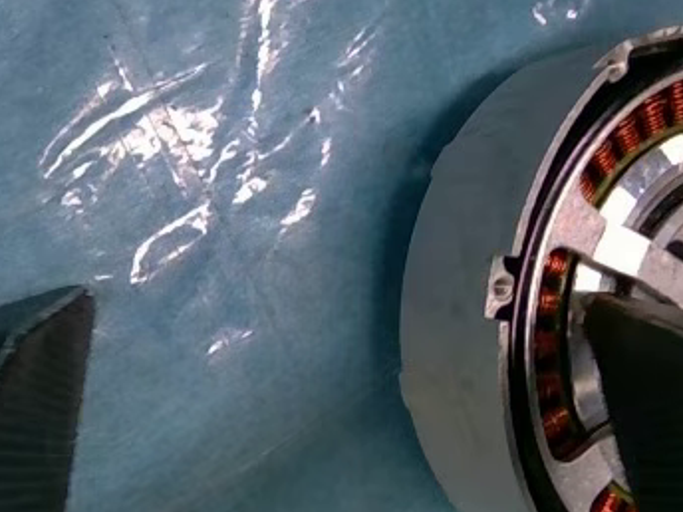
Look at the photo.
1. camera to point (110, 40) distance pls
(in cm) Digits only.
10.4
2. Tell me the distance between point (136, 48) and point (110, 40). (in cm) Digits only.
0.4
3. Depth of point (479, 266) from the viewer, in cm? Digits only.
10.4
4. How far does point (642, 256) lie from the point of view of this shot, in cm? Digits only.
11.0
